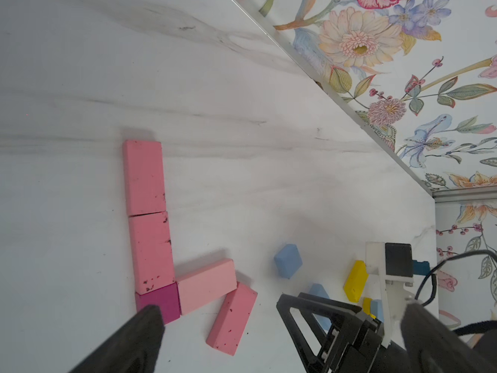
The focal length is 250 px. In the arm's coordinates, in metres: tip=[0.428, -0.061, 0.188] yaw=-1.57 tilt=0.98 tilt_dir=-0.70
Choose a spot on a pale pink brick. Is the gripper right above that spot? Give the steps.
Pale pink brick: pixel (206, 287)
Where the gripper would land: (149, 275)
Error right in the picture ≈ 0.054 m
Error up in the picture ≈ -0.016 m
Picture right, in the arm's axes = (cos(yaw), sin(yaw)) = (cos(-1.57), sin(-1.57)) = (0.001, -1.000)
Picture up, in the arm's axes = (-sin(yaw), cos(yaw)) = (1.000, 0.001)
Move = error right * picture right + error up * picture up = 0.054 * (0.001, -1.000) + (-0.016) * (1.000, 0.001) = (-0.016, -0.054) m
New position = tip + move = (0.428, -0.061) + (-0.016, -0.054) = (0.412, -0.115) m
Distance to move = sqrt((-0.016)^2 + (-0.054)^2) = 0.056 m
Lined up (within 0.02 m)? 0.056 >= 0.02, so no
